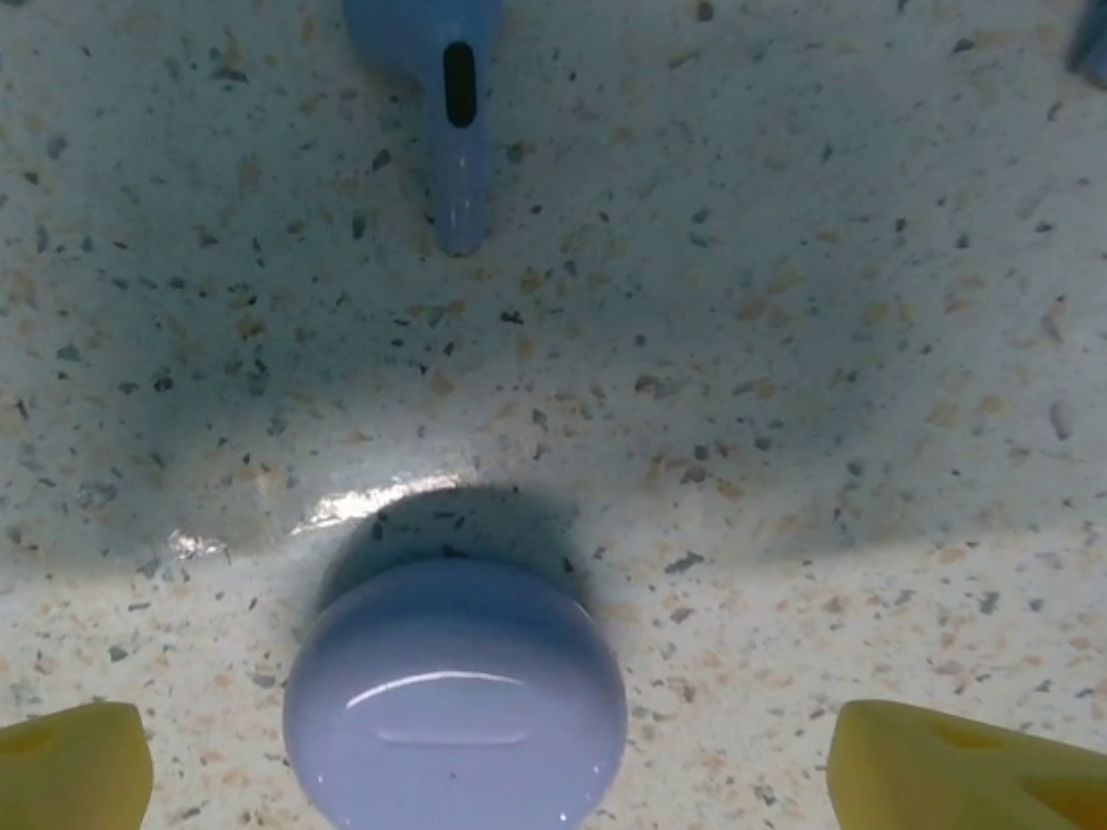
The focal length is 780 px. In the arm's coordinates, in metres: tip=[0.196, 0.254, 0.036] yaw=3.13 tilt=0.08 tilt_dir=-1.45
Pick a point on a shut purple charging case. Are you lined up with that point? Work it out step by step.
Shut purple charging case: at (454, 708)
Where the gripper would land: (487, 698)
Error right in the picture ≈ -0.005 m
Error up in the picture ≈ -0.001 m
Picture right, in the arm's axes = (cos(yaw), sin(yaw)) = (cos(3.13), sin(3.13)) = (-1.000, 0.012)
Picture up, in the arm's axes = (-sin(yaw), cos(yaw)) = (-0.012, -1.000)
Move = error right × picture right + error up × picture up = -0.005 × (-1.000, 0.012) + (-0.001) × (-0.012, -1.000) = (0.005, 0.001) m
Target = tip + move = (0.196, 0.254) + (0.005, 0.001) = (0.201, 0.255) m
Distance to move = √(0.005² + 0.001²) = 0.005 m
Lined up (within 0.02 m)? 0.005 < 0.02, so yes
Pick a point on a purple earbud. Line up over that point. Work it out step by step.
Purple earbud: at (440, 70)
Where the gripper would land: (487, 698)
Error right in the picture ≈ -0.005 m
Error up in the picture ≈ 0.074 m
Picture right, in the arm's axes = (cos(yaw), sin(yaw)) = (cos(3.13), sin(3.13)) = (-1.000, 0.012)
Picture up, in the arm's axes = (-sin(yaw), cos(yaw)) = (-0.012, -1.000)
Move = error right × picture right + error up × picture up = -0.005 × (-1.000, 0.012) + 0.074 × (-0.012, -1.000) = (0.004, -0.074) m
Target = tip + move = (0.196, 0.254) + (0.004, -0.074) = (0.200, 0.180) m
Distance to move = √(0.004² + (-0.074)²) = 0.074 m
Lined up before moving (within 0.02 m)? 0.074 ≥ 0.02, so no
